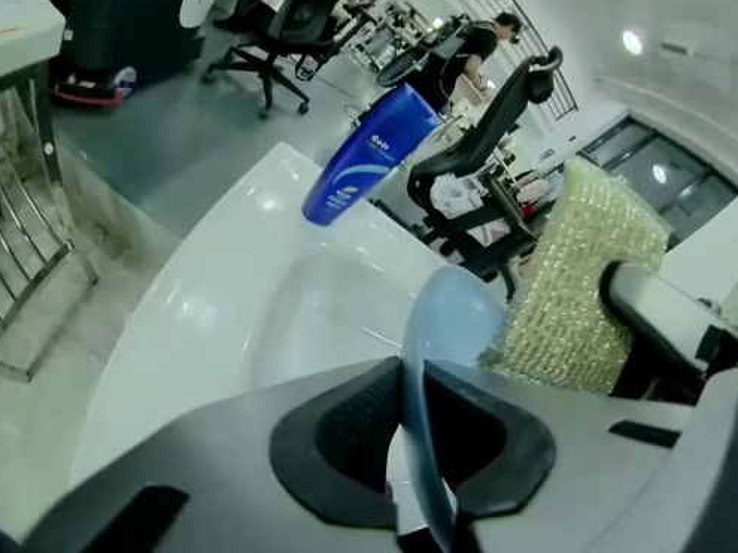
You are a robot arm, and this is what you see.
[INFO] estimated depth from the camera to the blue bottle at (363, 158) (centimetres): 19.7
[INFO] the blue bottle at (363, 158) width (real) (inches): 2.0
